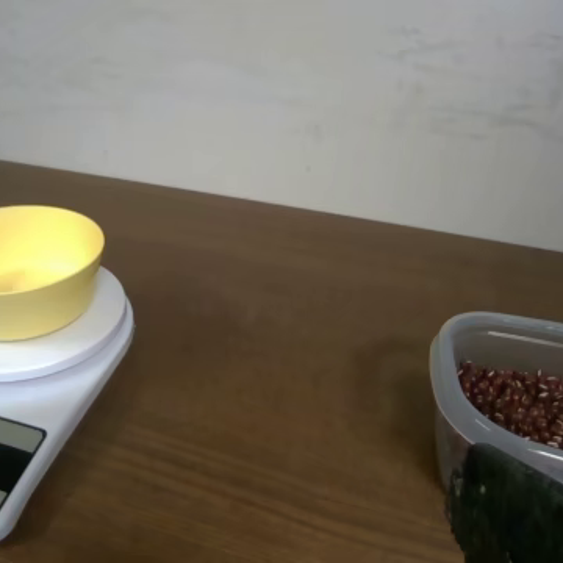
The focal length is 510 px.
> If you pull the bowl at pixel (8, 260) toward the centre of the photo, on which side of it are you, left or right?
right
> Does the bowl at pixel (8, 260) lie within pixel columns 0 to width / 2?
yes
